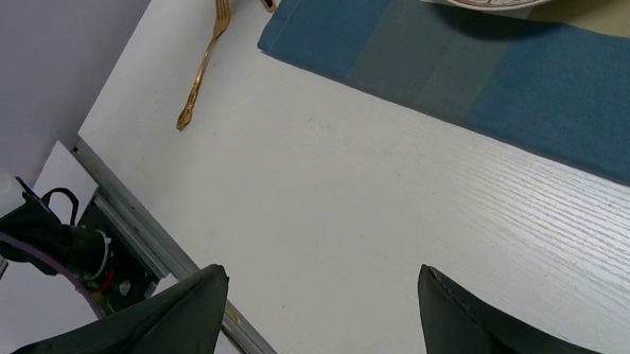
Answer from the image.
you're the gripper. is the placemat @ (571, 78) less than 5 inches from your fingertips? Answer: no
